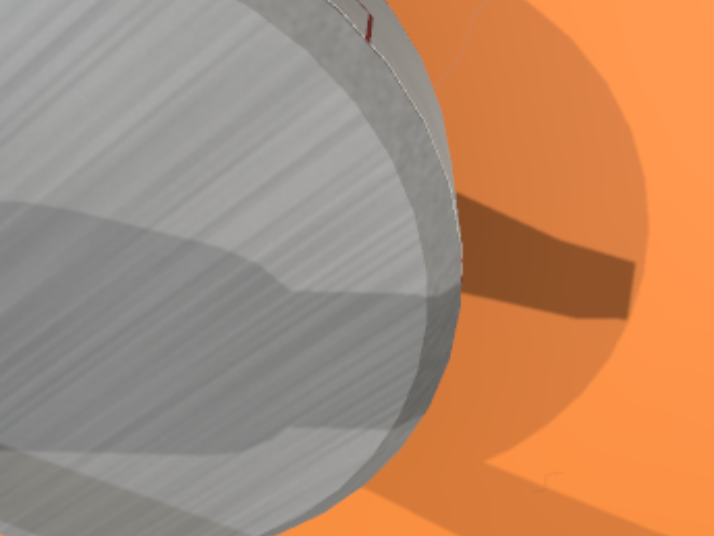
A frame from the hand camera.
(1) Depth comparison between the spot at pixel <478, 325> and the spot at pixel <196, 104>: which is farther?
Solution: Between the spot at pixel <478, 325> and the spot at pixel <196, 104>, the more distant from the lens is the spot at pixel <478, 325>.
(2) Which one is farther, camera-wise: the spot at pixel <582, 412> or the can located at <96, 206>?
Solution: Seen from the camera, of the spot at pixel <582, 412> and the can located at <96, 206> the further one is the spot at pixel <582, 412>.
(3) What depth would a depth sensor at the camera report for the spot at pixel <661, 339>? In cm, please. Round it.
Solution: The spot at pixel <661, 339> is at a depth of 15 centimetres.
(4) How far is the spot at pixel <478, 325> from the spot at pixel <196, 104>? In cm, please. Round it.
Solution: The actual distance between the spot at pixel <478, 325> and the spot at pixel <196, 104> is close to 7 centimetres.
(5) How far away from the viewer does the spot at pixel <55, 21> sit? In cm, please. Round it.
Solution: The distance between the camera and the spot at pixel <55, 21> comes out to 9 centimetres.
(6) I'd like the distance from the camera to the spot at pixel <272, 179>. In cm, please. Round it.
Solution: The estimated depth of the spot at pixel <272, 179> from the camera is 10 centimetres.
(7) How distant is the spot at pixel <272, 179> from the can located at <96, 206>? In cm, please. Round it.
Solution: Straight-line distance, the can located at <96, 206> to the spot at pixel <272, 179>: 2 centimetres.
